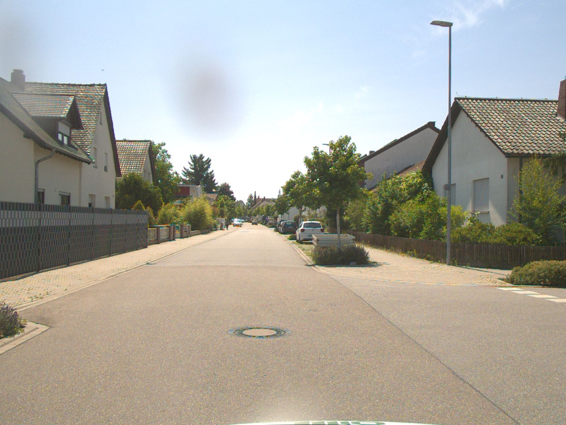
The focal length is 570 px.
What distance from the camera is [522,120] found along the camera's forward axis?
24043 mm

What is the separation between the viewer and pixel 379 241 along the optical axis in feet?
101

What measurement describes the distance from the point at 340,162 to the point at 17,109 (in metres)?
15.8

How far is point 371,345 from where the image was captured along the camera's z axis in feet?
23.6

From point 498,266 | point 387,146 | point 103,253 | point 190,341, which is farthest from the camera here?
point 387,146

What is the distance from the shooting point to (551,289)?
13.5 meters

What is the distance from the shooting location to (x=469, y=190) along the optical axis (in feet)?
83.2

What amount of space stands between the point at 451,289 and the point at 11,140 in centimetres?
1886

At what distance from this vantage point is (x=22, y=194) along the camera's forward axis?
24.1 m

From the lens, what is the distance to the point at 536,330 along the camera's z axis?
8.23m

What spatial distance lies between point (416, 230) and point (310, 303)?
15.8 meters

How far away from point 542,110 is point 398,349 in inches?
863

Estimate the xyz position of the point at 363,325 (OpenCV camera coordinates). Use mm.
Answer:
(1221, 1629, 8638)

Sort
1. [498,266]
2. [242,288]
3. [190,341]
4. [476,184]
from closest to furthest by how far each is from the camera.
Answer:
[190,341]
[242,288]
[498,266]
[476,184]

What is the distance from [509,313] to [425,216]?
1625 centimetres

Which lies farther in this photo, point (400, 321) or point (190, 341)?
point (400, 321)

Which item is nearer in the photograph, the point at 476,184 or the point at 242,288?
the point at 242,288

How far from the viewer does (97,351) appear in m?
6.98

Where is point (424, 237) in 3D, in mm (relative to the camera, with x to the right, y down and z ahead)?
(6136, 1041, 24463)

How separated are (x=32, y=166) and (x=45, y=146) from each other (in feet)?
3.82

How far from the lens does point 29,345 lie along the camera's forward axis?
746 centimetres

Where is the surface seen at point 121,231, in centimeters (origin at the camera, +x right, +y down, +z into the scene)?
(-715, 80, 2577)

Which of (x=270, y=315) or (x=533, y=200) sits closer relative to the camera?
(x=270, y=315)
